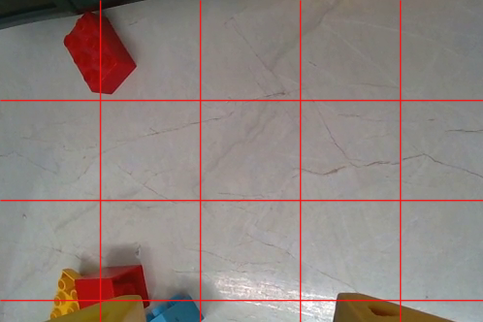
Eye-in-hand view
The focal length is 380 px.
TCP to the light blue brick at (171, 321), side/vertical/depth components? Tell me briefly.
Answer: You'd move 4.1 centimetres left, 12.0 centimetres down and 10.7 centimetres forward.
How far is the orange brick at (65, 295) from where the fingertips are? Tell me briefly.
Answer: 25.6 centimetres, roughly.
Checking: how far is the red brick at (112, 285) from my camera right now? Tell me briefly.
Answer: 25.9 centimetres, roughly.
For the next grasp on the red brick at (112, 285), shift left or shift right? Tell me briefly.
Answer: Hmm, left.
